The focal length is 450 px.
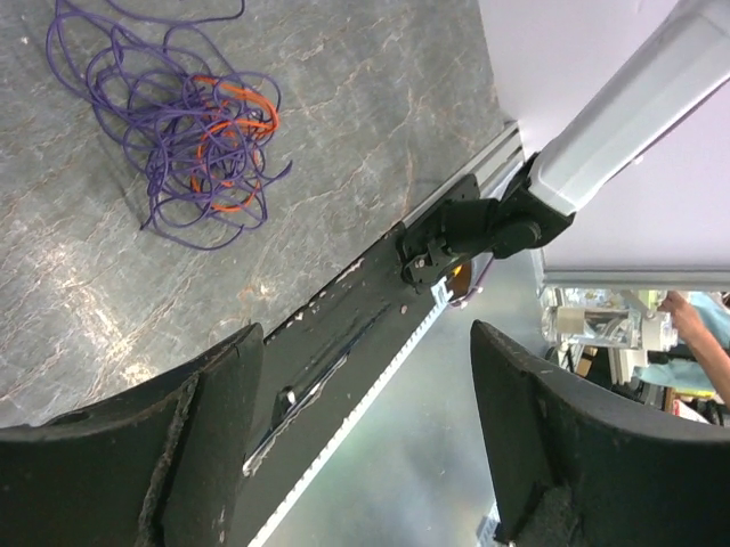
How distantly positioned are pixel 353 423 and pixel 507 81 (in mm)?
571

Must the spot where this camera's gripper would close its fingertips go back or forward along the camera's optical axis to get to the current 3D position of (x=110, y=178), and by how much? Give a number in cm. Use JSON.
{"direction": "forward", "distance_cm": 10.1}

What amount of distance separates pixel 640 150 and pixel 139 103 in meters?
0.367

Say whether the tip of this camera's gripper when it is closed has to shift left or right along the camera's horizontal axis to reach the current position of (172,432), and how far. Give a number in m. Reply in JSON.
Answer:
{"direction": "left", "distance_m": 0.034}

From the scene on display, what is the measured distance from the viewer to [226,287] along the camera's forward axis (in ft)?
1.019

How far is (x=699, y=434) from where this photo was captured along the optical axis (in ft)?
0.153

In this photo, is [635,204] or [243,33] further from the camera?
[635,204]

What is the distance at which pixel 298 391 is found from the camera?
0.361 meters

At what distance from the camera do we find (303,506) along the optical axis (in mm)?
364

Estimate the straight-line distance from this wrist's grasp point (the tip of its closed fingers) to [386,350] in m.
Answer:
0.306

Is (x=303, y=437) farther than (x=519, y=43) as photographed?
No

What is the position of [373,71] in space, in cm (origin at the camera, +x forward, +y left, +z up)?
(43.8, -0.1, 20.0)

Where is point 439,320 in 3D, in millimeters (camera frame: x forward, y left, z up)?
(536, -81, -55)

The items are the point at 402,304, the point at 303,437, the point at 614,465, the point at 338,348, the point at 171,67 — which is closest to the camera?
the point at 614,465

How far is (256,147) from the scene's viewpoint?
0.299 m

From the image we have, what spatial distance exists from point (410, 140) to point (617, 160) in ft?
0.686

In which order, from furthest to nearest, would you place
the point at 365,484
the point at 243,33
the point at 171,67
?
the point at 365,484, the point at 243,33, the point at 171,67

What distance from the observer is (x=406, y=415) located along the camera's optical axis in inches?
18.92

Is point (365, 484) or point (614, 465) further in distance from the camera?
point (365, 484)

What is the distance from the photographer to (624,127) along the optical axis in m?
0.346

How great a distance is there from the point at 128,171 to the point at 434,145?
0.359 meters

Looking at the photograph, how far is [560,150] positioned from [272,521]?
38.5 cm

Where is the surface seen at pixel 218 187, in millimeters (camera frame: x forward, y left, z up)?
(290, 100, 57)

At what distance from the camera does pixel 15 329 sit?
217 millimetres

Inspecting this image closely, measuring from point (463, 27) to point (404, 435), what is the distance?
1.700 ft

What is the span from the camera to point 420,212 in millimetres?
504

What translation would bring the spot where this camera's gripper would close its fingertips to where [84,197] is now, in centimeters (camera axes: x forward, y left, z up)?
(9.1, 15.3, 6.1)
